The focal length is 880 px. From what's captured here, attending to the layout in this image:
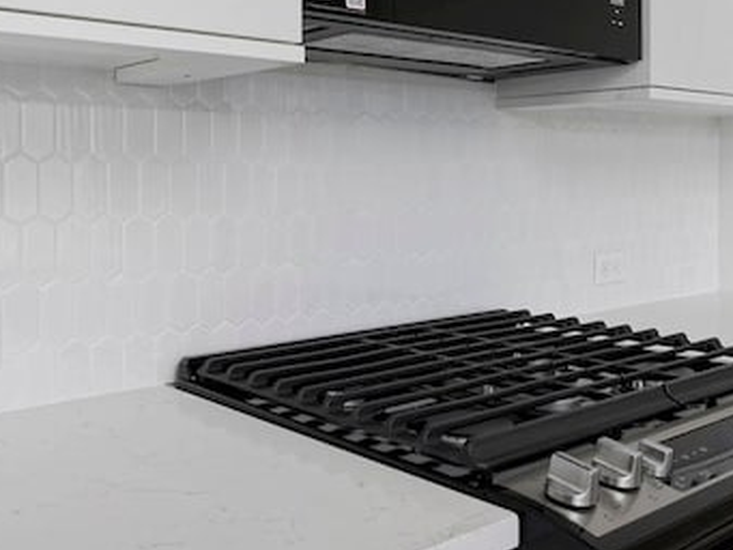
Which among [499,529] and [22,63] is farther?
[22,63]

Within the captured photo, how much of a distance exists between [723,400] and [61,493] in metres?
0.90

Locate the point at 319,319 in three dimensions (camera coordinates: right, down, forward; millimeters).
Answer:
(-85, 77, 1563)

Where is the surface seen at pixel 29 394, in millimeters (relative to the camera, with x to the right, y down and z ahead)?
(-471, 167, 1208)

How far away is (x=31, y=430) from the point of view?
3.67 feet

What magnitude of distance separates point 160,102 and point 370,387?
1.76ft

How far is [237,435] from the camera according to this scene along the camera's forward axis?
1108 millimetres

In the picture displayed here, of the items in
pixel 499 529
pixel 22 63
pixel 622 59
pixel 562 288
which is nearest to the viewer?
pixel 499 529

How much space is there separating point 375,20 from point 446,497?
0.62m

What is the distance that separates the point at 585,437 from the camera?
42.5 inches

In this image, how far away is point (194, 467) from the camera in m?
1.00

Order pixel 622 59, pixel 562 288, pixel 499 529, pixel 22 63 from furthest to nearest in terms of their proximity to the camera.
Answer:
pixel 562 288, pixel 622 59, pixel 22 63, pixel 499 529

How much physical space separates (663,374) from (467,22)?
586 millimetres

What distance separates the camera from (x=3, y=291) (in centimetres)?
117

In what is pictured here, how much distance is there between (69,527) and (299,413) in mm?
394

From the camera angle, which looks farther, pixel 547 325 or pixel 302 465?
pixel 547 325

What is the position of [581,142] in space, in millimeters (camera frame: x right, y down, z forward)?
(492, -307, 2061)

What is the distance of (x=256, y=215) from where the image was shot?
57.1 inches

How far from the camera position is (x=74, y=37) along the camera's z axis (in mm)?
866

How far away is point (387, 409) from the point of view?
1114 millimetres

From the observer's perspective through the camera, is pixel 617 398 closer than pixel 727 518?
No

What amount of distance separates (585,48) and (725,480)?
0.76m

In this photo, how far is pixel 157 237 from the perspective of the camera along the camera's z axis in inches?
52.2
